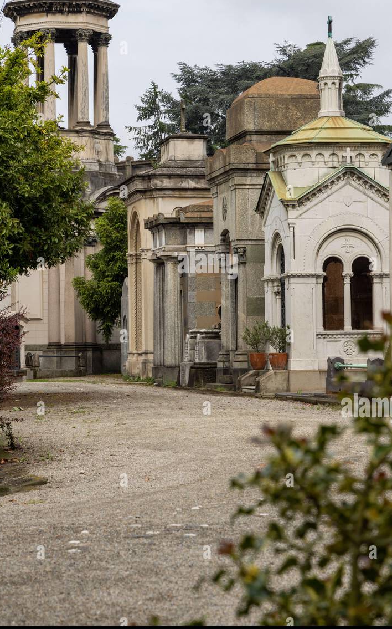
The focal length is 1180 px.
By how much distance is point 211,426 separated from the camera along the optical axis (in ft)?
57.1

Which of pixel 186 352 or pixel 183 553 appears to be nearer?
pixel 183 553

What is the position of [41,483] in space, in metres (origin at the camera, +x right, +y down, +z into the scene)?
(-1.57, 1.71, 12.00)

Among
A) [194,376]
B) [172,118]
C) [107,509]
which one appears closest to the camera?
[107,509]

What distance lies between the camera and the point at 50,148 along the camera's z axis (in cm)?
2685

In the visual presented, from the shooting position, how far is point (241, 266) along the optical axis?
1201 inches

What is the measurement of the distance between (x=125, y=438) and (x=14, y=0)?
154 feet

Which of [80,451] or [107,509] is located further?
[80,451]

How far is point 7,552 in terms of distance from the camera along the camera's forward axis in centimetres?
824

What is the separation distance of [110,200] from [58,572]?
46.2 m

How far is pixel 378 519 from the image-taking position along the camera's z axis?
3.45m

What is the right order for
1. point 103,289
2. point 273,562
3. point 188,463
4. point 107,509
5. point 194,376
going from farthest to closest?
point 103,289 > point 194,376 > point 188,463 > point 107,509 > point 273,562

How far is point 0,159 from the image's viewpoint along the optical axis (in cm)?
2379

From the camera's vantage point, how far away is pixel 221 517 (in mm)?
9189

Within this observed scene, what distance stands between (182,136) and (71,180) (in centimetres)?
1534

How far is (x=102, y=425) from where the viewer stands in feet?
61.2

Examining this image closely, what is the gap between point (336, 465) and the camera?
3.50 metres

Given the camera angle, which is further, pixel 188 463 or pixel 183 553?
pixel 188 463

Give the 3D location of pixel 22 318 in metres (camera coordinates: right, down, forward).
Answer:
(-2.55, 0.06, 17.34)

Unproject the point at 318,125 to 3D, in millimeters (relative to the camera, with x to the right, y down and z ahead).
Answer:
(2940, -4547, 28228)

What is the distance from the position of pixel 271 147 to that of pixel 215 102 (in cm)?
2792

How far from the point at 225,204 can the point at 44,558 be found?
81.8 ft

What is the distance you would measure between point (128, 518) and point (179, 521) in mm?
473
